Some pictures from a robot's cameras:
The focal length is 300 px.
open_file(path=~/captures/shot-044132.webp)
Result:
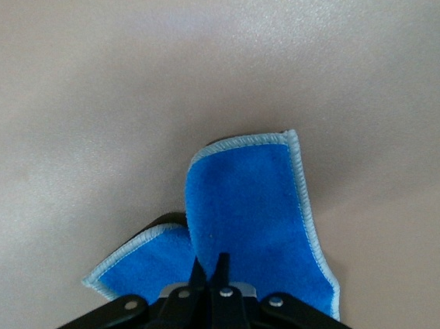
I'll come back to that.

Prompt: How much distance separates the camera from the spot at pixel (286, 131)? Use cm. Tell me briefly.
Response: The depth is 15.6 cm.

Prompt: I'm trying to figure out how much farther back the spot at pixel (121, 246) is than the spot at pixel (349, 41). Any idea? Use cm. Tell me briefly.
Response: Depth difference is 5.1 cm.

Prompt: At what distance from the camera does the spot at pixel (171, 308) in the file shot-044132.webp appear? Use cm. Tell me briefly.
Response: 10.8 cm.

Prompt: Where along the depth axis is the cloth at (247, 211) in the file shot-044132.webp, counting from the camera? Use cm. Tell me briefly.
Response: It's about 15.9 cm away.

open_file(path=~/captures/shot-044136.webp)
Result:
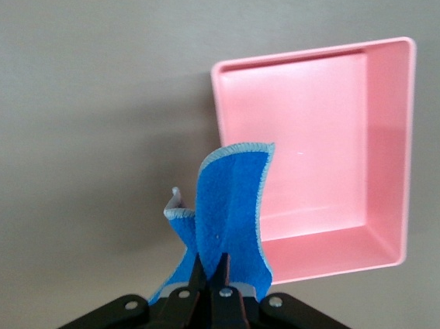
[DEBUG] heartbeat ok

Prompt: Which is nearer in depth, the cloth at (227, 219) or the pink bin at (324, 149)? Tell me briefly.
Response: The closer one is the cloth.

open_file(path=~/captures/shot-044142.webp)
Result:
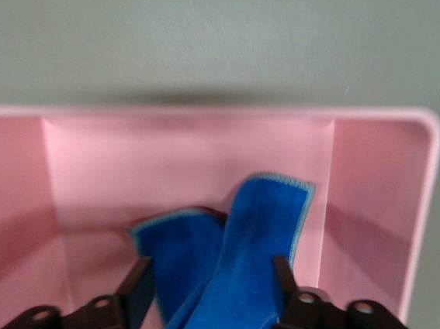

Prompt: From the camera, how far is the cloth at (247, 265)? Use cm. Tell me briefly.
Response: Its depth is about 20.0 cm.

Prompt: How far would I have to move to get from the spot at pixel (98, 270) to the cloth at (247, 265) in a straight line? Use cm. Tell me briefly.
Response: That's roughly 14.4 cm.

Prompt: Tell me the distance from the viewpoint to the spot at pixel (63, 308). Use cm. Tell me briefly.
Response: The depth is 26.3 cm.

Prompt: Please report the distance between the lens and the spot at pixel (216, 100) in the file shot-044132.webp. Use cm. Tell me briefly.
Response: About 15.5 cm.

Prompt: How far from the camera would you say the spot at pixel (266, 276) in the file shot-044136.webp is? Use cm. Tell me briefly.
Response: 18.5 cm from the camera.

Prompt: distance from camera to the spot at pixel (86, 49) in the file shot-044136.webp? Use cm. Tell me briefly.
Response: Looks like 43.2 cm.

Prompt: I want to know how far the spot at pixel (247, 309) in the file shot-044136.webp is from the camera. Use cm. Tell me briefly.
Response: Maybe 11.5 cm.

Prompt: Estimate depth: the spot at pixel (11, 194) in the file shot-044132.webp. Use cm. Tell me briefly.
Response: Approximately 18.5 cm.

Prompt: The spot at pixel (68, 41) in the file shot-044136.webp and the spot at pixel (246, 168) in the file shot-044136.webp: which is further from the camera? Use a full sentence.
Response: That would be the spot at pixel (68, 41) in the file shot-044136.webp.

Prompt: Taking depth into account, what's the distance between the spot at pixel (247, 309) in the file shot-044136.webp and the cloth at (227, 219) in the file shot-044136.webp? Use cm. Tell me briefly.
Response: Approximately 6.4 cm.

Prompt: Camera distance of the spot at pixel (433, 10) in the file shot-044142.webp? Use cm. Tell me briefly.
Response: Close to 21.2 cm.

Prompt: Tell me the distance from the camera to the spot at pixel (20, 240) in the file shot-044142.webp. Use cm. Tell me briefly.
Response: 20.9 cm, roughly.

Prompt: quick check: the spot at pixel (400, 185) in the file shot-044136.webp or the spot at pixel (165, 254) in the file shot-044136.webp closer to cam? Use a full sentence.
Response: The nearer one is the spot at pixel (400, 185) in the file shot-044136.webp.

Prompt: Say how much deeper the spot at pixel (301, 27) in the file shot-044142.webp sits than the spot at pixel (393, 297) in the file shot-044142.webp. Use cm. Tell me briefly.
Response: 4.8 cm, approximately.

